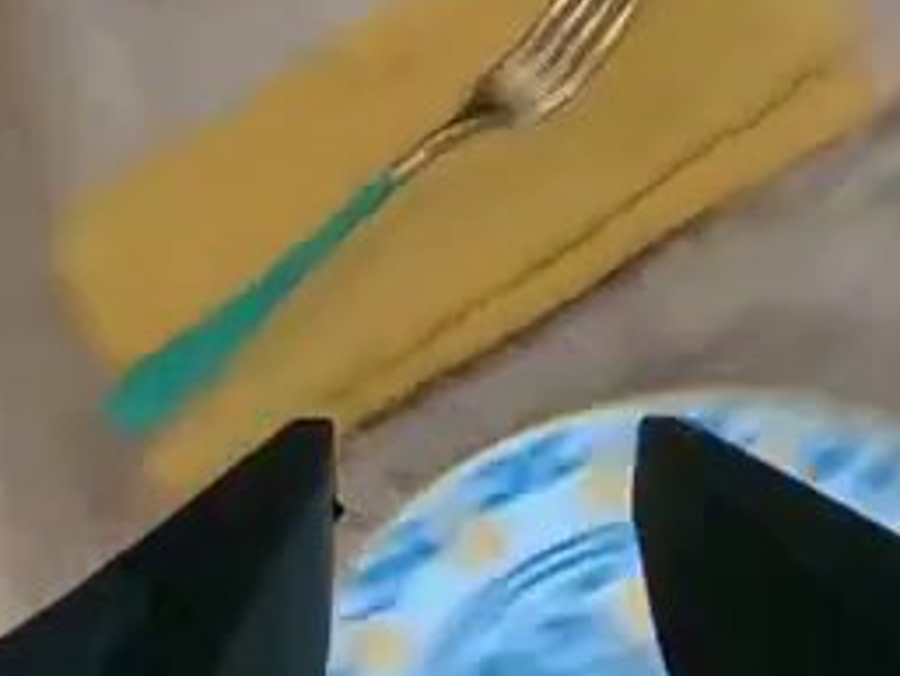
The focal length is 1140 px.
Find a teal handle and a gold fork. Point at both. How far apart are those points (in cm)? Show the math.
Teal handle: at (176, 373), depth ≈ 32.5 cm
Gold fork: at (527, 85), depth ≈ 33.3 cm
Difference in the image plane ≈ 13.1 cm
Depth difference = 33.3 - 32.5 = 0.8 cm
Total distance = √(difference in the image plane² + depth difference²) = √(13.1² + 0.8²) = 13.1 cm
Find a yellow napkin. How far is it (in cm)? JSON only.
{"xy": [730, 85], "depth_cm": 30.7}
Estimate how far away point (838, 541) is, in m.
0.077
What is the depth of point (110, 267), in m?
0.348
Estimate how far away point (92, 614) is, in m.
0.066
